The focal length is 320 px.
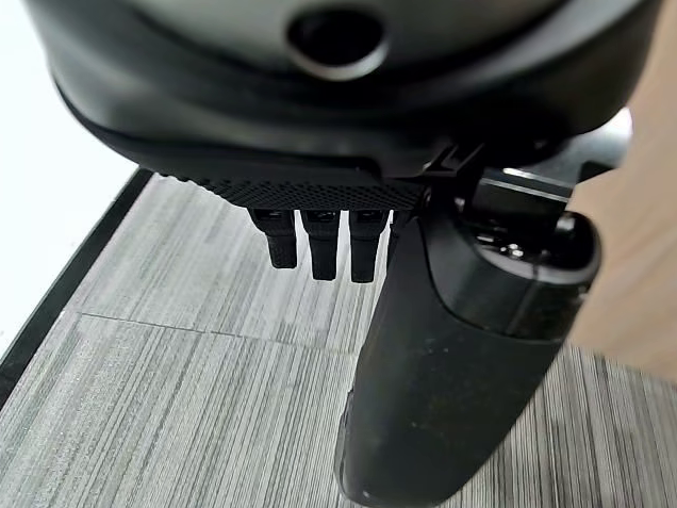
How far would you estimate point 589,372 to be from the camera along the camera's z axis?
489 millimetres

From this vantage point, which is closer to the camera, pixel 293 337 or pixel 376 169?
pixel 376 169

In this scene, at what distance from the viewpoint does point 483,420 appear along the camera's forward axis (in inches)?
2.58

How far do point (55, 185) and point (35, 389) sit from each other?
39.0cm

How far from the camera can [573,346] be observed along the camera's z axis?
51.2 cm

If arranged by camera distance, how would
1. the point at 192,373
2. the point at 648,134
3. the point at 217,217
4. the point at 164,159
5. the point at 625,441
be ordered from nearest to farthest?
the point at 164,159 → the point at 648,134 → the point at 625,441 → the point at 192,373 → the point at 217,217

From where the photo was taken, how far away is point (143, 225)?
77.8cm

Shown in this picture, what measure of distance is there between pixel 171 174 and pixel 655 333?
22.58 inches

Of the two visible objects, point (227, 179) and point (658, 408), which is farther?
point (658, 408)

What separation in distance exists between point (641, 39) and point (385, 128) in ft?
0.121

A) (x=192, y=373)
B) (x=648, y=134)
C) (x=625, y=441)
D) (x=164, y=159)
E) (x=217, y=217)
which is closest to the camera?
(x=164, y=159)

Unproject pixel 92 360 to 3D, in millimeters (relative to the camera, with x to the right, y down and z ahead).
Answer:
(-459, 199, 615)

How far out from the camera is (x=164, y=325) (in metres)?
0.633

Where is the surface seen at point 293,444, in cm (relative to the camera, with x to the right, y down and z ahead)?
(-7.0, 29.5, 49.2)

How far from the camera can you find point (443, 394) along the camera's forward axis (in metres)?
0.065

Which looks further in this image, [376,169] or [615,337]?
[615,337]

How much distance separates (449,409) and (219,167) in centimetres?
6.8

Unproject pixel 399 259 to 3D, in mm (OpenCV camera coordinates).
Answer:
(13, 1, 68)

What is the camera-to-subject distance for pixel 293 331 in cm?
59.0

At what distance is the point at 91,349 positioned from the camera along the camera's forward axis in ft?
2.057

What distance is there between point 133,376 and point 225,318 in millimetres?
182

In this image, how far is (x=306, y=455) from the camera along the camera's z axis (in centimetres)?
48.2

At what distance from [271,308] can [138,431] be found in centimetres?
28.9
